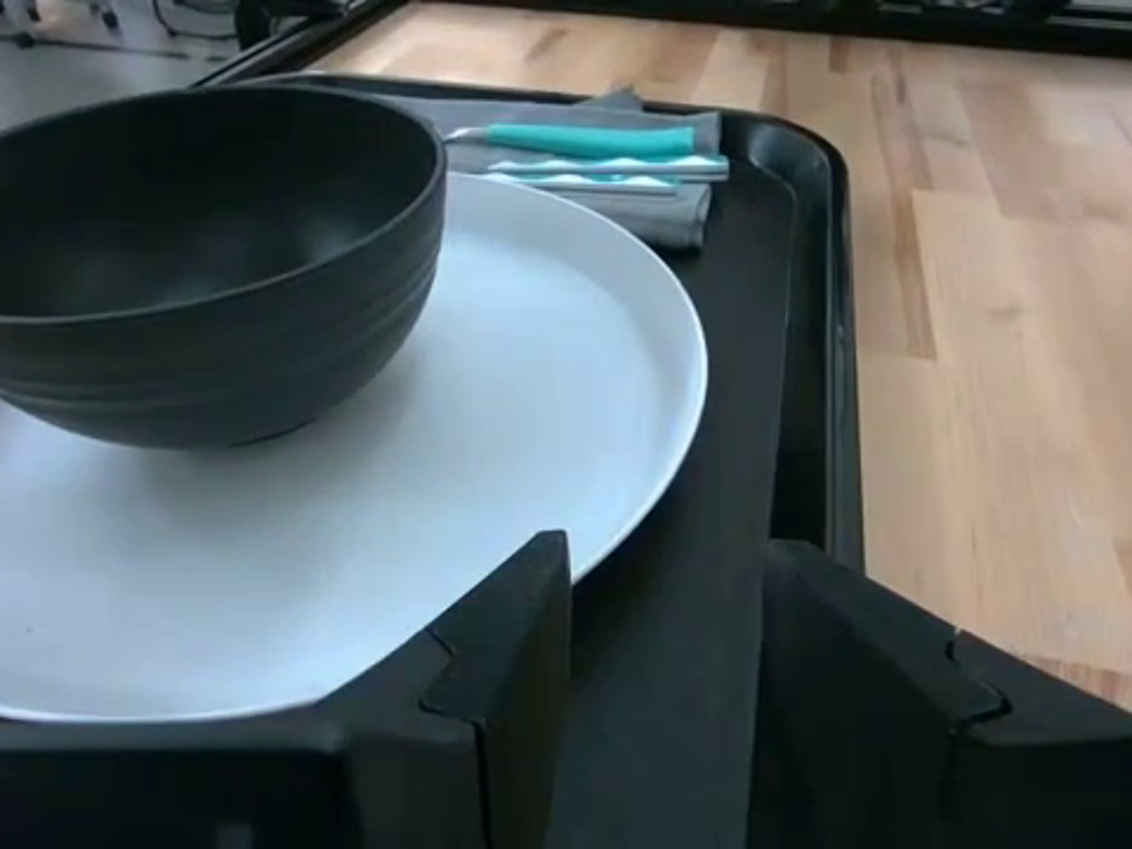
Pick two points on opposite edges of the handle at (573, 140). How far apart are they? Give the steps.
Real size ≈ 8.9 cm
Endpoints: (486, 138), (694, 144)
Apparent size = √((694 - 486)² + (144 - 138)²) = 208 px
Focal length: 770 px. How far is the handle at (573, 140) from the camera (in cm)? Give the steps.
Depth = focal length · real size / apparent size = 770 · 8.9 / 208 = 32.9 cm
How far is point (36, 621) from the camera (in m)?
0.18
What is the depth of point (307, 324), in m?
0.18
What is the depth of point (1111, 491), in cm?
20.1
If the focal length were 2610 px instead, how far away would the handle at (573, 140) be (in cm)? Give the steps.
Depth = focal length · real size / apparent size = 2610 · 8.9 / 208 = 111.7 cm
